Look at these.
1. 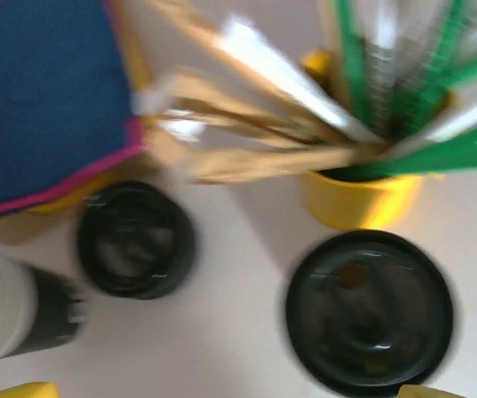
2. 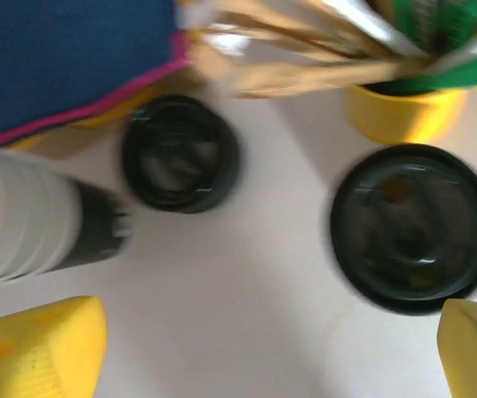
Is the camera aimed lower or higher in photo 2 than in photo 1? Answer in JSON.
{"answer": "lower"}
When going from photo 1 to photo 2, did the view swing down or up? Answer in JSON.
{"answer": "down"}
